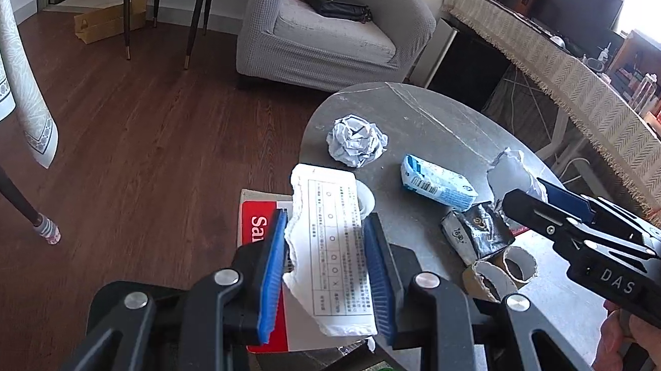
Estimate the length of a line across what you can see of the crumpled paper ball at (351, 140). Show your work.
Actual size ≈ 5.3 cm
Edges: (331, 130), (381, 155)
Size in the image = √((381 − 331)² + (155 − 130)²) = 56 px
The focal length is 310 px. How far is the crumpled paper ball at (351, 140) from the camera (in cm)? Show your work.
Distance from the camera = focal length × actual size / size in the image = 310 × 5.3 / 56 = 29.3 cm
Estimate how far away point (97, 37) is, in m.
1.17
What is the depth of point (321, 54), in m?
1.10
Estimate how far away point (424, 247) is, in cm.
24.4
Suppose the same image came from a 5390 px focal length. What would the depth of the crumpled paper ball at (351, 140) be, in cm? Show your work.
Distance from the camera = focal length × actual size / size in the image = 5390 × 5.3 / 56 = 510.1 cm
